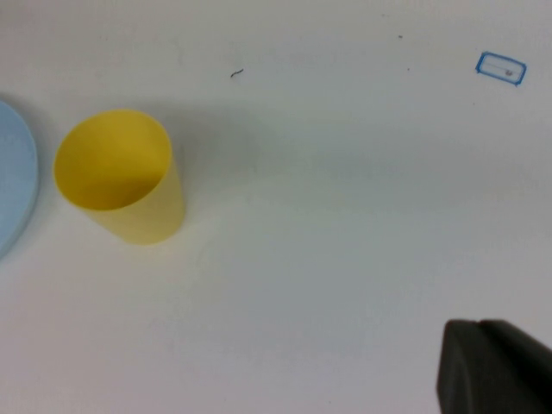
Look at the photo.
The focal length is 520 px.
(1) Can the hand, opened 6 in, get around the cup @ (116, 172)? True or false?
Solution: True
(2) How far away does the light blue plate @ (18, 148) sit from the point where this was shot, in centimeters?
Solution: 44.1 cm
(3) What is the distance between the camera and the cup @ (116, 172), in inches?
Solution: 15.5 in
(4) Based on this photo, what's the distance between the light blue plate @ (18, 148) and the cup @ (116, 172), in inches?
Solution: 4.3 in
